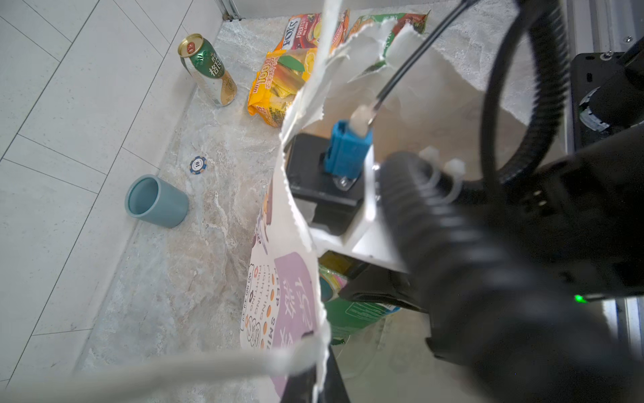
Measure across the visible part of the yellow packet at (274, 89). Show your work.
Actual size ≈ 14.2 cm
Edge pixels: (261, 116), (297, 49)
Apparent size = sqrt((297 - 261)^2 + (116 - 49)^2) = 76 px
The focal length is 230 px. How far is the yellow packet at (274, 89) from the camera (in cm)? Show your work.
Distance = focal length * actual size / apparent size = 230 * 14.2 / 76 = 43.0 cm
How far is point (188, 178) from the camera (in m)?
0.483
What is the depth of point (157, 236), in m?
0.454
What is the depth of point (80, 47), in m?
0.385
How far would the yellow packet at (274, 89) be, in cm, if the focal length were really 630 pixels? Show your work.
Distance = focal length * actual size / apparent size = 630 * 14.2 / 76 = 117.7 cm
